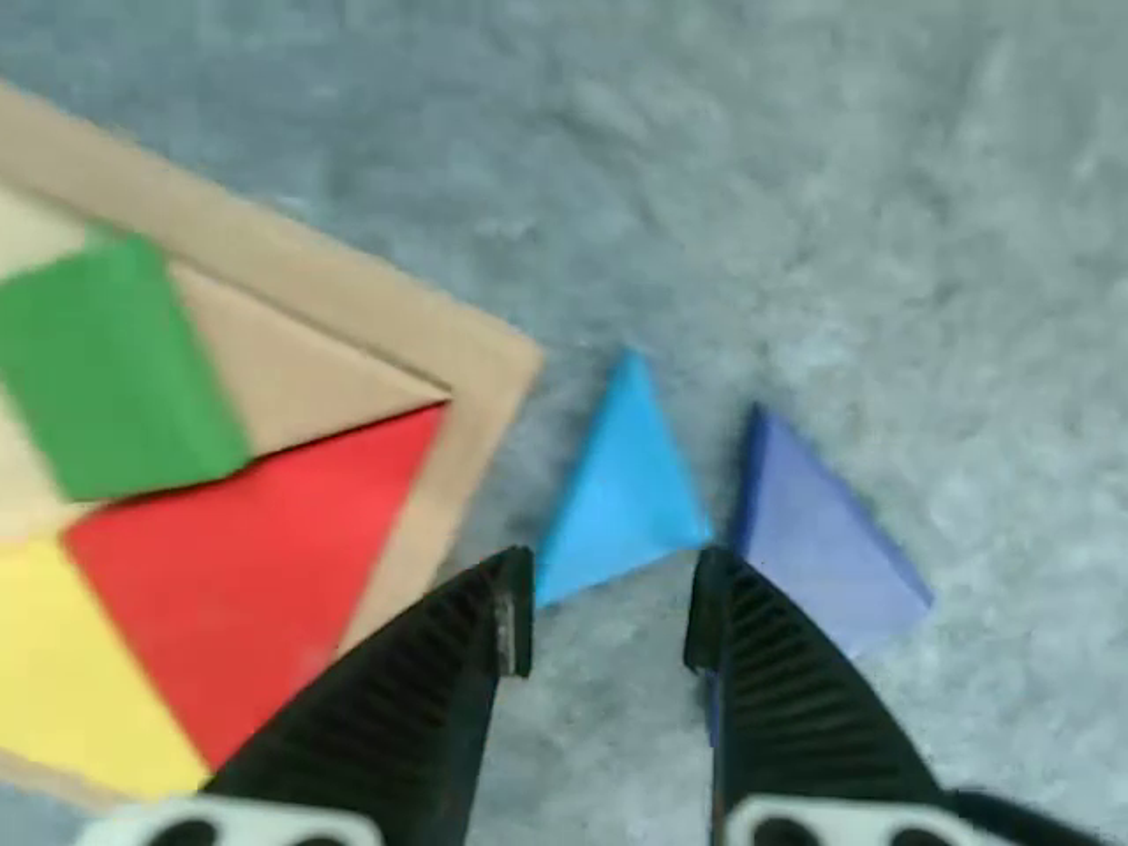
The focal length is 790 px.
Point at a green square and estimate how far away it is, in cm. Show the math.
Position in the image: (115, 362)
Edges: (54, 260), (160, 488)
Apparent size = sqrt((160 - 54)^2 + (488 - 260)^2) = 251 px
Actual size: about 3.6 cm
Depth = focal length * actual size / apparent size = 790 * 3.6 / 251 = 11.3 cm
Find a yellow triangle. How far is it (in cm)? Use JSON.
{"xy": [53, 690], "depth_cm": 14.5}
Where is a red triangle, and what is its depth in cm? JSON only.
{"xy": [267, 549], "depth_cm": 13.4}
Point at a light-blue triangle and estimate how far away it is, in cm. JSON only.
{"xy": [621, 478], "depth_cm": 13.0}
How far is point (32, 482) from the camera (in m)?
0.138
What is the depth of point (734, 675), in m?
0.095
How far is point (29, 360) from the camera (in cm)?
12.0
